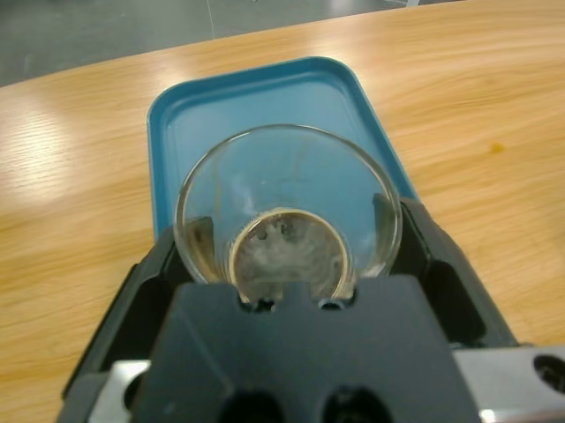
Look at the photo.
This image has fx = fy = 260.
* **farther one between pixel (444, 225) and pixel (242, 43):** pixel (242, 43)
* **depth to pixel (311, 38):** 25.4 centimeters
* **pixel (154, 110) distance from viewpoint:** 21.0 centimeters
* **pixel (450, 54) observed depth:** 23.9 centimeters
